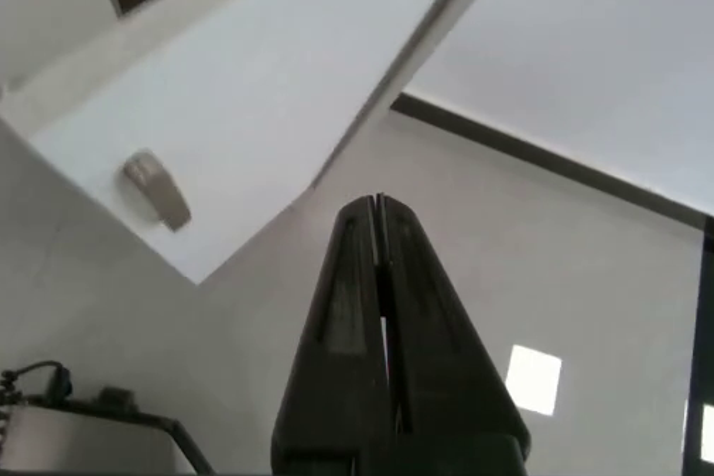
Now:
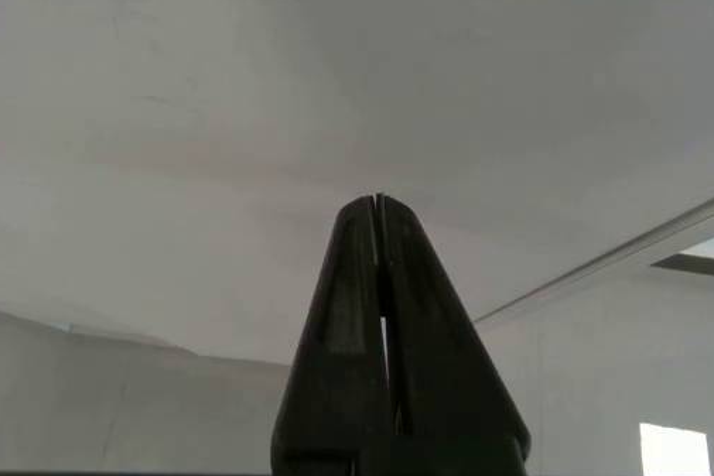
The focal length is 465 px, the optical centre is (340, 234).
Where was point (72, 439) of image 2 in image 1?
[22, 217]
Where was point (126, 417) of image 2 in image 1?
[75, 206]
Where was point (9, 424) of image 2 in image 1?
out of view
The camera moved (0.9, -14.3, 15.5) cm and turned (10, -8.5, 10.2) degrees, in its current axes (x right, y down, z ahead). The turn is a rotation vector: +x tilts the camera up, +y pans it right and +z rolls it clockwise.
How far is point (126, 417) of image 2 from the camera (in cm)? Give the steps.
In image 1: (75, 206)
Lens distortion: small
With the camera's turn undone = (75, 206) rotated by (-10, 8.5, -10.2) degrees = (163, 325)
Parallax in y = 325 - 417 = -92 px
Pixels from centre = 325 - 234 = 91 px
Depth = (focal length * move down - pixels from centre * move ahead) / parallax = (465 * (-14.3) - 91 * 15.5) / (-92) = (-6649.5 - 1410.5) / (-92) = -8060 / (-92) = 87.6 cm
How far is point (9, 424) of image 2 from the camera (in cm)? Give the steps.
In image 1: out of view, so can't triangulate
Depth by eye ≈ 86.3 cm
